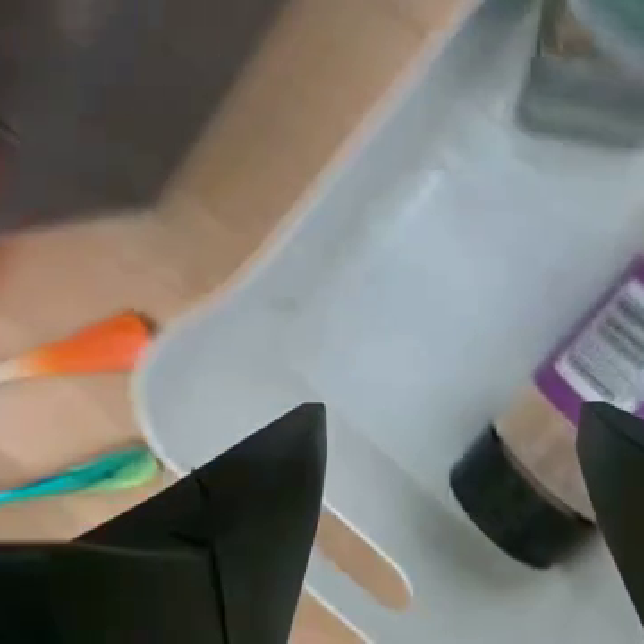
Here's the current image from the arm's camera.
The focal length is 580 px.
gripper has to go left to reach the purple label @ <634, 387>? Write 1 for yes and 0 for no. 0
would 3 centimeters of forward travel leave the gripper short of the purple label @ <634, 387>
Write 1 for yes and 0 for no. 1
